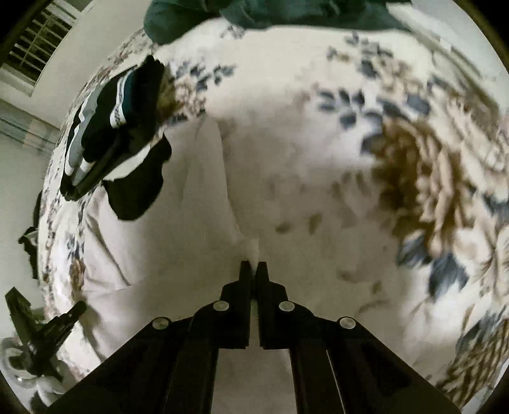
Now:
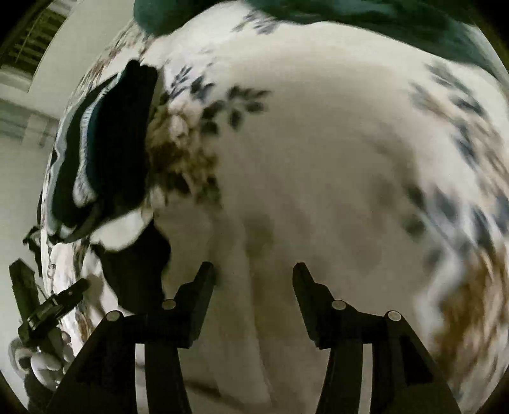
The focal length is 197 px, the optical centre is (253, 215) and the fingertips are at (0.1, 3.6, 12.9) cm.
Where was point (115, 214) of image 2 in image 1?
[128, 152]
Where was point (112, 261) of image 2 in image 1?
[117, 186]
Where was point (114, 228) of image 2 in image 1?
[125, 164]
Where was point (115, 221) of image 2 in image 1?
[127, 160]
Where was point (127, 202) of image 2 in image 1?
[141, 132]
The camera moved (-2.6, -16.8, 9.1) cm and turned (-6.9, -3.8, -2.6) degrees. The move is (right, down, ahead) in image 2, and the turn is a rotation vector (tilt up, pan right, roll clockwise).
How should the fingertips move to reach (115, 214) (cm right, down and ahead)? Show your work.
Match in image 1: (128, 152)
Lens distortion: too large to triangulate
Depth by eye ≈ 18.6 cm
Right of the camera ≈ -15.8 cm
Down from the camera ≈ -0.1 cm
From the fingertips = (right, down, depth) − fingertips = (-15.8, -0.1, 18.6) − (0.1, 3.6, 12.9) = (-15.9, -3.7, 5.7) cm
If I closed now, would that point be between the fingertips? no
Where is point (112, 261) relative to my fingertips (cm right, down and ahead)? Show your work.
Match in image 1: (117, 186)
Lens distortion: too large to triangulate
Depth by eye ≈ 20.1 cm
Right of the camera ≈ -18.3 cm
Down from the camera ≈ 6.0 cm
From the fingertips = (right, down, depth) − fingertips = (-18.3, 6.0, 20.1) − (0.1, 3.6, 12.9) = (-18.4, 2.4, 7.2) cm
If I closed now, would that point be between the fingertips? no
